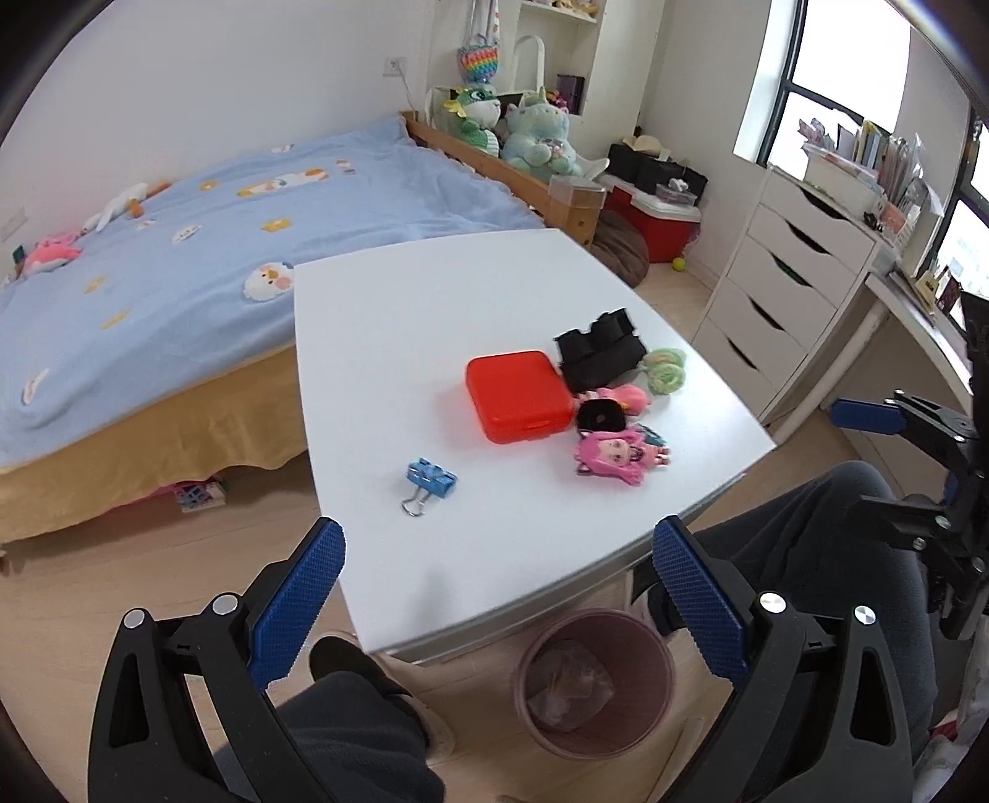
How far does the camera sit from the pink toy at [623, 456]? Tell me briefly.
I'd say 0.228 m.
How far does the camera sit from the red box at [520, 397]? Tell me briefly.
I'd say 0.244 m.
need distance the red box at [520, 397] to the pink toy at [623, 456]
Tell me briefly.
Close to 0.075 m.
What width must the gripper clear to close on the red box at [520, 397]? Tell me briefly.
0.064 m
